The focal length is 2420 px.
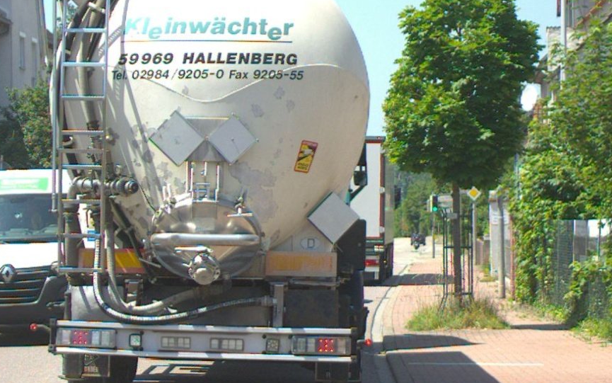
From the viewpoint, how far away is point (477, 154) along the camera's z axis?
115 ft

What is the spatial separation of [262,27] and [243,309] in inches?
82.6

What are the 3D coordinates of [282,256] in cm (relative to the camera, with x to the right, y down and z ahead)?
(-17, 49, 1833)

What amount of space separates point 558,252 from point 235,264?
77.0ft

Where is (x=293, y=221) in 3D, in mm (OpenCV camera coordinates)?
(-92, 222, 18301)

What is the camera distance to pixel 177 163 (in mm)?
18065

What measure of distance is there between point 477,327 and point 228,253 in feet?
57.5

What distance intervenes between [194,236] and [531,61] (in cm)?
1754

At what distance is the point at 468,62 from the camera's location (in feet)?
115

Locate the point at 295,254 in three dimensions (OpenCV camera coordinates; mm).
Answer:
(-82, 482, 18734)

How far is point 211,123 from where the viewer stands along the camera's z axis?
17917mm

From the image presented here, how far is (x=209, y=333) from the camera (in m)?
17.9

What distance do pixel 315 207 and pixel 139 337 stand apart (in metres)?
1.68

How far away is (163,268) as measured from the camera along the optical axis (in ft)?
60.8

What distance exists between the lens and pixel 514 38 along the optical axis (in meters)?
34.8

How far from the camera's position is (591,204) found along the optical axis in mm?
39919

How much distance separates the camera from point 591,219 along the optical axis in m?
40.0

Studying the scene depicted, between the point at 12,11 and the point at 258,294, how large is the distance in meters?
58.7
